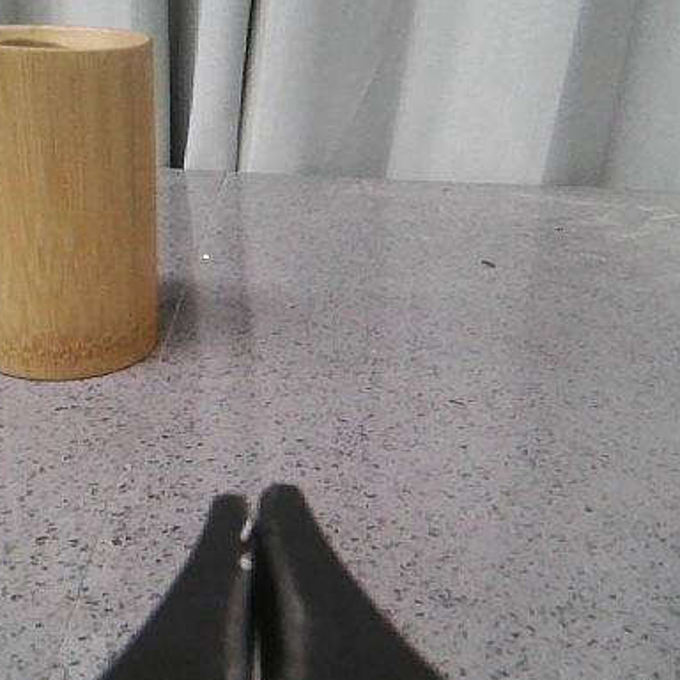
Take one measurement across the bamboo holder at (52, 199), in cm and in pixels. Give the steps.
True size ≈ 14.7 cm
Edge pixels: (45, 25), (59, 379)
Apparent size = √((59 - 45)² + (379 - 25)²) = 354 px
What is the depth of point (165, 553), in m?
0.255
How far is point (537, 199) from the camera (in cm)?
63.4
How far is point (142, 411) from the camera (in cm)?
33.0
